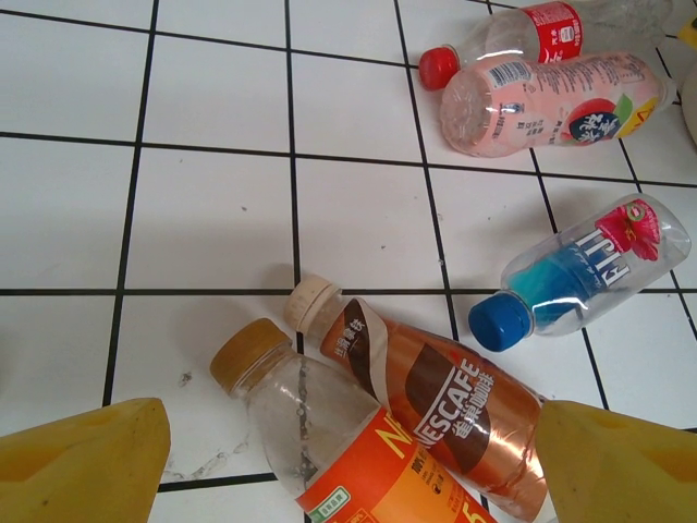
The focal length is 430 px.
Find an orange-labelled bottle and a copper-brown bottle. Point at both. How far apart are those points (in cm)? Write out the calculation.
Orange-labelled bottle: at (327, 447), depth ≈ 18.4 cm
Copper-brown bottle: at (441, 405), depth ≈ 20.1 cm
Gap in the image plane ≈ 5.4 cm
Depth gap = 20.1 − 18.4 = 1.7 cm
Distance = √(gap in the image plane² + depth gap²) = √(5.4² + 1.7²) = 5.7 cm
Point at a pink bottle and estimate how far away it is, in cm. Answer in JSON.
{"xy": [555, 104], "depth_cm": 30.2}
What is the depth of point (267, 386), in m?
0.20
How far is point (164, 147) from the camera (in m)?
0.28
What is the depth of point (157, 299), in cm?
24.1
